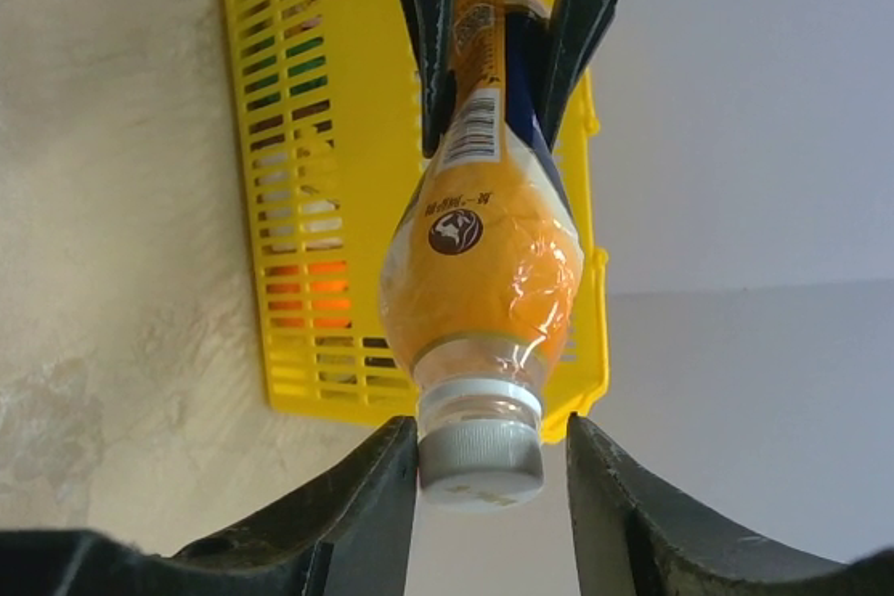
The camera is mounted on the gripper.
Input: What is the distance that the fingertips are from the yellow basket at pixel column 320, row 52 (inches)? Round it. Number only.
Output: 17
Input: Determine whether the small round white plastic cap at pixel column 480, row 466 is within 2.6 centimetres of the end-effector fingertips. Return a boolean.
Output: true
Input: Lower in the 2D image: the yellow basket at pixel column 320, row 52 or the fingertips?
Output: the fingertips
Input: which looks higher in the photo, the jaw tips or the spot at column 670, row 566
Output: the jaw tips
